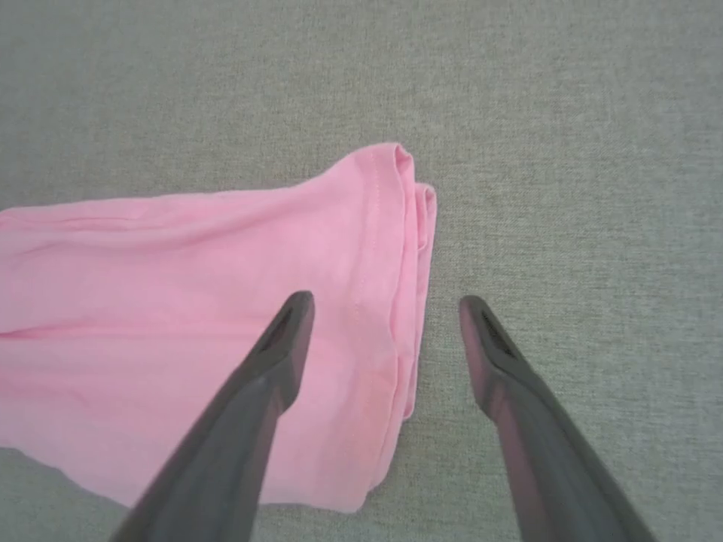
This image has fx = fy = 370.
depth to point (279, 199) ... 17 cm.
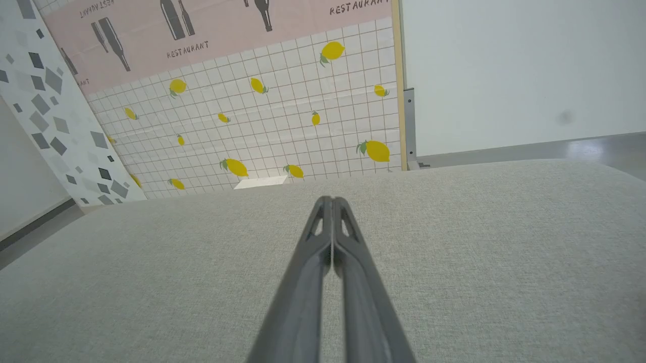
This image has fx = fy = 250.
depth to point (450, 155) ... 104 cm.
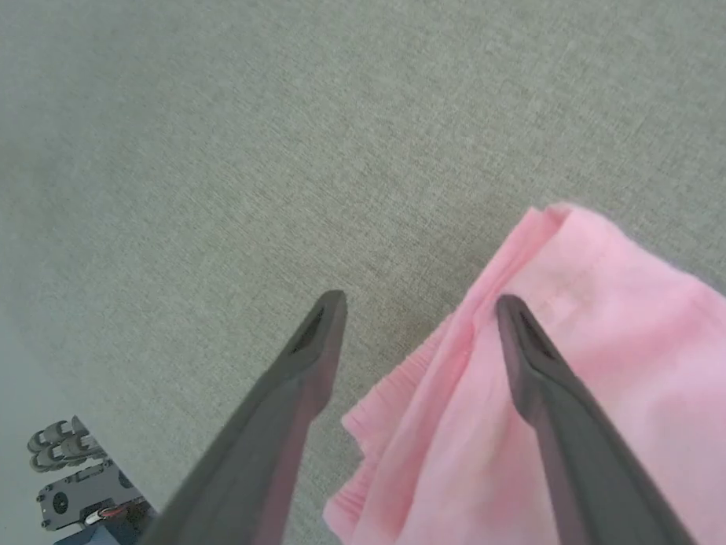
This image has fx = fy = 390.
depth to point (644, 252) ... 12 cm.
